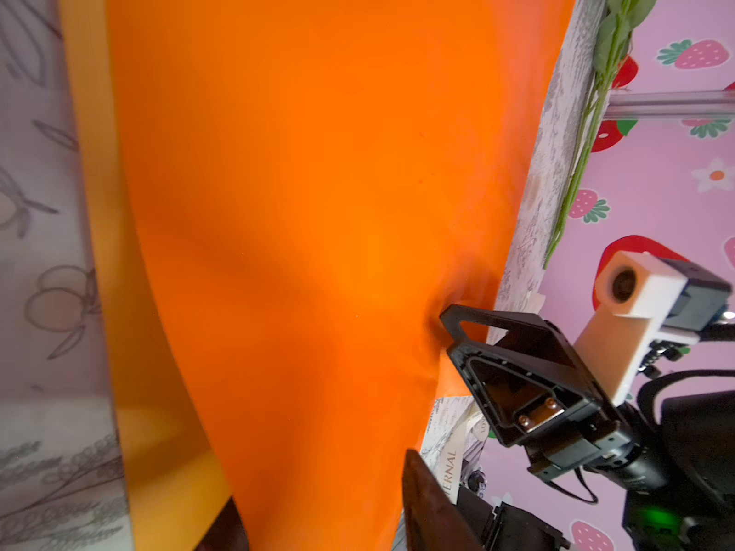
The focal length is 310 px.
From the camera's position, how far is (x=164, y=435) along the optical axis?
80 mm

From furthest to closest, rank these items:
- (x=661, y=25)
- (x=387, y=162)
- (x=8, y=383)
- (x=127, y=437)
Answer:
(x=661, y=25) → (x=387, y=162) → (x=127, y=437) → (x=8, y=383)

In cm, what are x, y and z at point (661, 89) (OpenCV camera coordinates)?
(57.1, -33.9, 67.0)

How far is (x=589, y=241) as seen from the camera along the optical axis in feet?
2.313

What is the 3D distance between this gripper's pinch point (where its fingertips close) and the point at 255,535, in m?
0.031

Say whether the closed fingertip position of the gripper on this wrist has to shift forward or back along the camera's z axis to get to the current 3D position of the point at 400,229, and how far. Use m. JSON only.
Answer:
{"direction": "forward", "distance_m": 0.036}

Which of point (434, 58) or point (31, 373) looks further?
point (434, 58)

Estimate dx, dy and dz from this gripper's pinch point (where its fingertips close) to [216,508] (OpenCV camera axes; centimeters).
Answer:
(-4.4, 2.2, 0.9)

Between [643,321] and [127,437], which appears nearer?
[127,437]

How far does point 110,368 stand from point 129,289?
1.8cm

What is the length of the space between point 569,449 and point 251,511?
185mm

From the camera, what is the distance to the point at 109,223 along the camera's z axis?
0.059 metres

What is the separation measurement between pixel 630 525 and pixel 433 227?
239 millimetres

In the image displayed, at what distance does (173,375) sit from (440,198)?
12.7 cm

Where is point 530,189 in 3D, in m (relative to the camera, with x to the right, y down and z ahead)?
(0.173, -0.085, 0.348)

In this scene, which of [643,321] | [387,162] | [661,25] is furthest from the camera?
[661,25]

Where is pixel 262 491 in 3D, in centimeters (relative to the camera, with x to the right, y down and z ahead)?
(-2.6, 5.0, 7.2)

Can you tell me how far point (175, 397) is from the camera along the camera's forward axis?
3.13 inches

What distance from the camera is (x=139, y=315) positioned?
6.7 centimetres

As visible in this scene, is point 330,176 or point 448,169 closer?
point 330,176

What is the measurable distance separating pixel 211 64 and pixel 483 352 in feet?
0.602

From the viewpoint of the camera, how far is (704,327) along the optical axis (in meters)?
0.164

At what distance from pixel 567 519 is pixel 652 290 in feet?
2.325

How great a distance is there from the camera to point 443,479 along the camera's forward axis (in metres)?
0.372

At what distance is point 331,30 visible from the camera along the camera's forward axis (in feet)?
0.258

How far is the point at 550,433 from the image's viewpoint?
0.618ft

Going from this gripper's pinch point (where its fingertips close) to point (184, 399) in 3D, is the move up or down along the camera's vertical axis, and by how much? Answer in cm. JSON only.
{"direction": "up", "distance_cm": 2.2}
